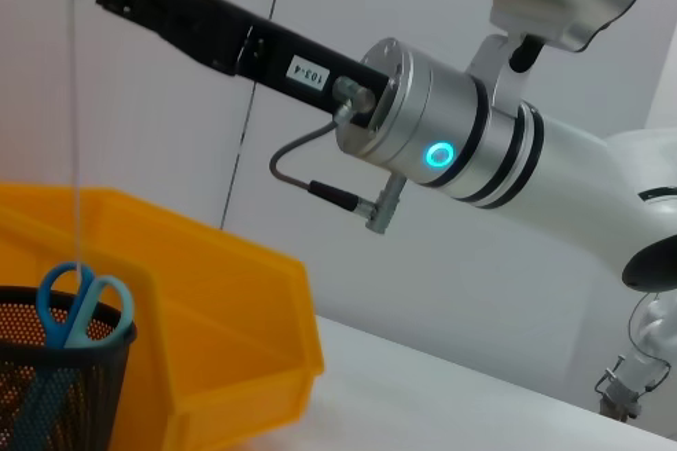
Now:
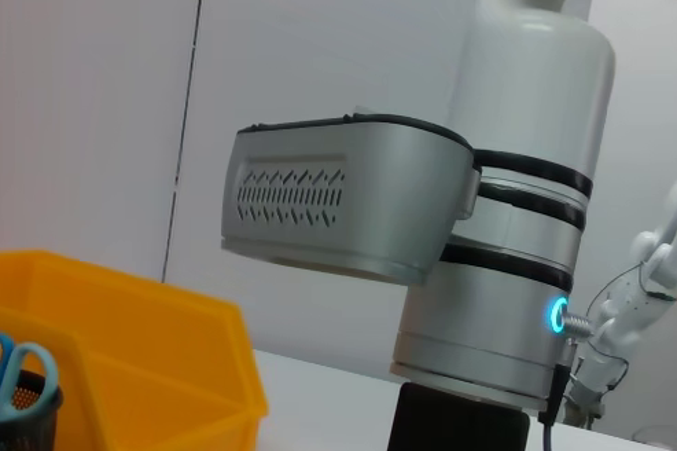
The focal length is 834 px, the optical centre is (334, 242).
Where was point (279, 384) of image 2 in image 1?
[328, 347]
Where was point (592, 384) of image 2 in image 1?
[631, 383]
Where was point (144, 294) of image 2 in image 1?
[211, 243]
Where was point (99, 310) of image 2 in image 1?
[165, 254]
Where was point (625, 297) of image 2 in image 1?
[675, 299]
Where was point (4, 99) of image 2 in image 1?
[90, 36]
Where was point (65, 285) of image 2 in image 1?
[133, 226]
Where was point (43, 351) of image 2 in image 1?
[121, 285]
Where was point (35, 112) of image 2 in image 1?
[117, 52]
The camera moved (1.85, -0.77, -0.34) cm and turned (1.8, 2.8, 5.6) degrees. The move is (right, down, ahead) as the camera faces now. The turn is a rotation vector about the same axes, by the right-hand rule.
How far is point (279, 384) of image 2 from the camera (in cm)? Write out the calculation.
Match in image 1: (328, 347)
Lens distortion: small
Corrected for the turn = (328, 347) rotated by (-1.8, -2.8, -5.6) degrees = (299, 376)
Parallax in x = 299 - 279 = 20 px
Pixels from centre = 299 - 334 = -35 px
Depth = (focal length * move right - pixels from centre * move ahead) / parallax = (834 * 1.85 - (-35) * (-0.34)) / 20 = (1542.9 - 11.9) / 20 = 1531 / 20 = 76.5 cm
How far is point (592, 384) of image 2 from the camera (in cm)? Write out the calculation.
Match in image 1: (631, 383)
Lens distortion: small
Corrected for the turn = (631, 383) rotated by (-1.8, -2.8, -5.6) degrees = (601, 380)
Parallax in x = 601 - 592 = 9 px, too small to triangulate
Depth by eye ~ 200.7 cm
